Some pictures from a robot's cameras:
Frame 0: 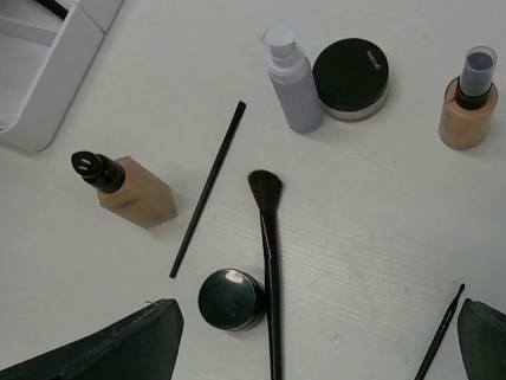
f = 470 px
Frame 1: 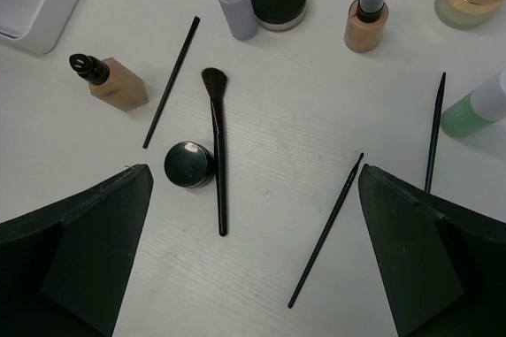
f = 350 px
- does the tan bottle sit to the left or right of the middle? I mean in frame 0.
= left
